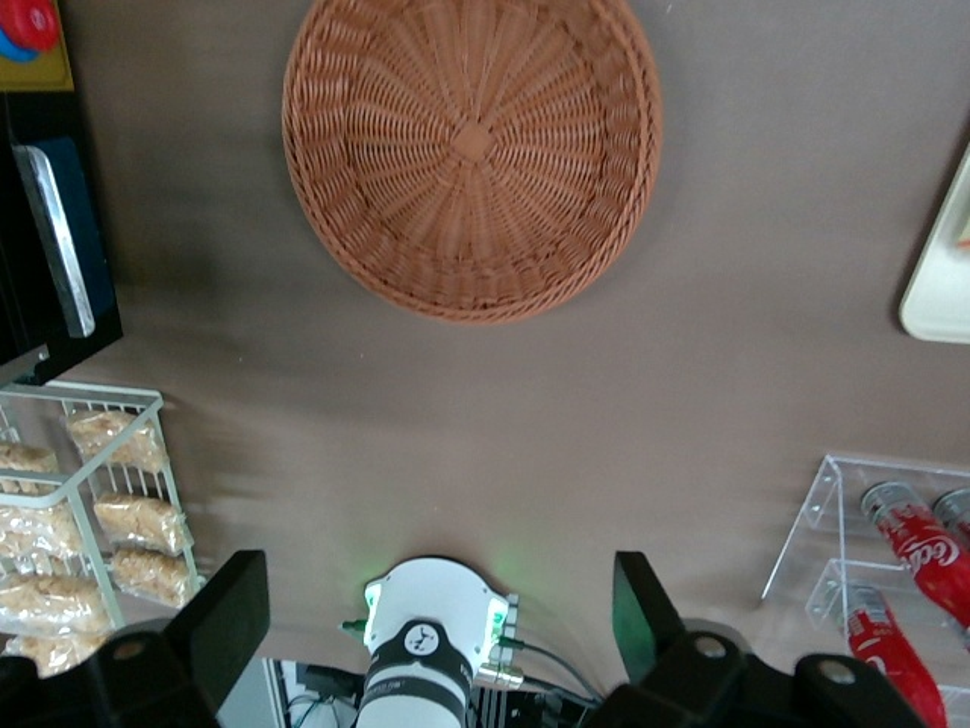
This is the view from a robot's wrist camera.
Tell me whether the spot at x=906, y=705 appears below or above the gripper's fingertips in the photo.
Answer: below
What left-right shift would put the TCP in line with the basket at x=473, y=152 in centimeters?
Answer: 0.1 to the right
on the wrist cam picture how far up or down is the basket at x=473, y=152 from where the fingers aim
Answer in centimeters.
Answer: 17.9 up
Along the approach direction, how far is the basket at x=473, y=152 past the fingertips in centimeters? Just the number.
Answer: 36.6
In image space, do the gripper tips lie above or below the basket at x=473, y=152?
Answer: below
